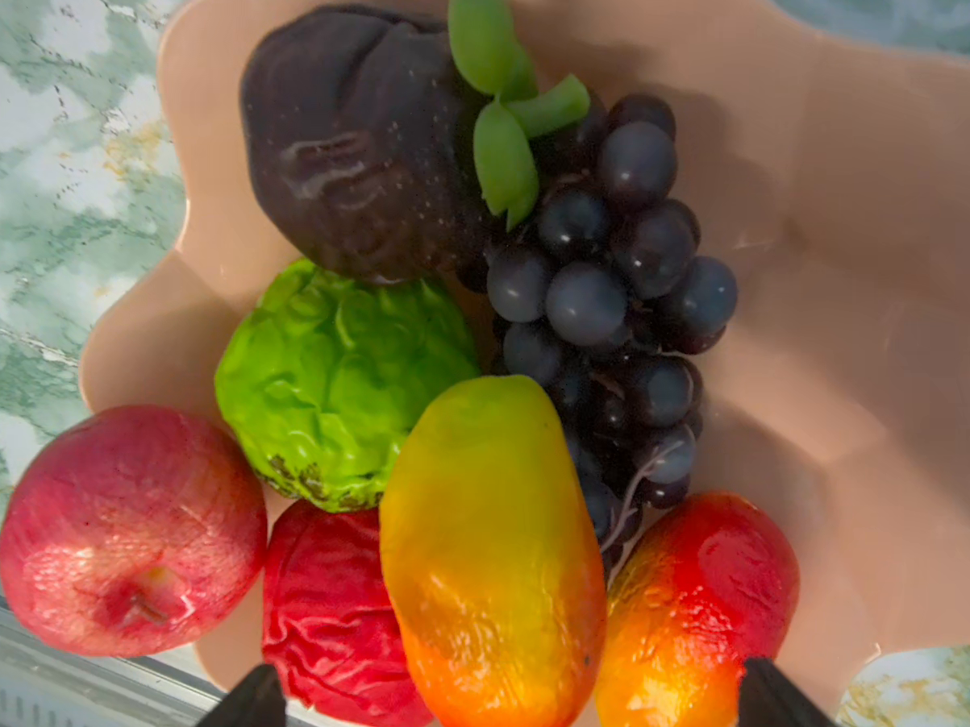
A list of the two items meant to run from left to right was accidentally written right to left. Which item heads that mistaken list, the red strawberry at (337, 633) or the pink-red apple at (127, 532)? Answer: The red strawberry.
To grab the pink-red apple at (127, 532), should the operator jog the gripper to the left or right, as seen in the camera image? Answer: Left.
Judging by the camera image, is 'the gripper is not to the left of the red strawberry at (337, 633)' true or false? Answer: True.
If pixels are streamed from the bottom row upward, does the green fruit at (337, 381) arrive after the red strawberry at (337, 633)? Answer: Yes.
